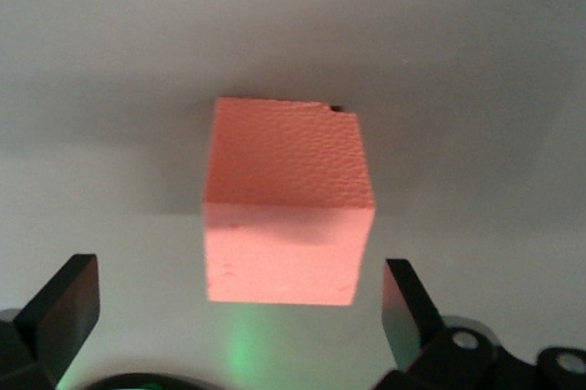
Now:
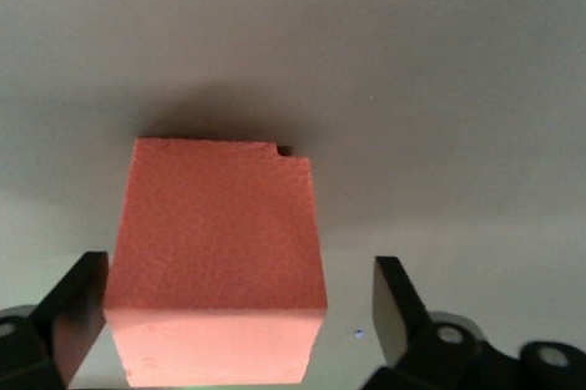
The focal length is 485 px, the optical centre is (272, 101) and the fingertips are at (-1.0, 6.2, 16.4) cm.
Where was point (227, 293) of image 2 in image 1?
[295, 196]
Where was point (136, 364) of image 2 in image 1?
[218, 271]
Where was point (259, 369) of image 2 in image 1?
[317, 283]
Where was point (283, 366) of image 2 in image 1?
[337, 282]
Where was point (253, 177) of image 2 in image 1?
[312, 125]
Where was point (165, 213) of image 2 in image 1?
[245, 145]
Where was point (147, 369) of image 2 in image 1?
[226, 278]
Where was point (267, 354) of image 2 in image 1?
[324, 264]
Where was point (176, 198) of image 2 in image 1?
[253, 136]
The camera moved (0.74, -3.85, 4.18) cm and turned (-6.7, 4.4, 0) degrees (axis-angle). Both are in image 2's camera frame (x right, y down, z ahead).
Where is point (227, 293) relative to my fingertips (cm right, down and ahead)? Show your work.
Same point in image 1: (295, 196)
Lens distortion: small
Corrected for the turn = (295, 196) rotated by (6.7, -4.4, 0) degrees = (258, 138)
Disparity in y = 138 - 293 = -155 px
Pixels from centre = 138 - 101 = 37 px
Depth = (focal length * move down - pixels from centre * move ahead) / disparity = (485 * (-3.85) - 37 * 4.18) / (-155) = (-1867.25 - 154.66) / (-155) = -2021.91 / (-155) = 13.0 cm
Right of the camera = (x - centre x) * depth / focal length = (227 - 272) * 13.0 / 485 = -1.2 cm
Down from the camera = (y - centre y) * depth / focal length = (293 - 101) * 13.0 / 485 = 5.1 cm
From the fingertips = (right, down, depth) - fingertips = (-1.2, 5.1, 13.0) - (-1.0, 6.2, 16.4) = (-0.2, -1.1, -3.4) cm
Would the fingertips close on that exact spot? maybe
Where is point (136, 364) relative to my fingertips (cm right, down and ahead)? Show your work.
Same point in image 1: (218, 271)
Lens distortion: small
Corrected for the turn = (218, 271) rotated by (6.7, -4.4, 0) degrees = (182, 211)
Disparity in y = 211 - 364 = -153 px
Pixels from centre = 211 - 101 = 110 px
Depth = (focal length * move down - pixels from centre * move ahead) / disparity = (485 * (-3.85) - 110 * 4.18) / (-153) = (-1867.25 - 459.8) / (-153) = -2327.05 / (-153) = 15.2 cm
Right of the camera = (x - centre x) * depth / focal length = (136 - 272) * 15.2 / 485 = -4.3 cm
Down from the camera = (y - centre y) * depth / focal length = (364 - 101) * 15.2 / 485 = 8.2 cm
From the fingertips = (right, down, depth) - fingertips = (-4.3, 8.2, 15.2) - (-1.0, 6.2, 16.4) = (-3.3, 2.0, -1.2) cm
Would the fingertips close on that exact spot? no
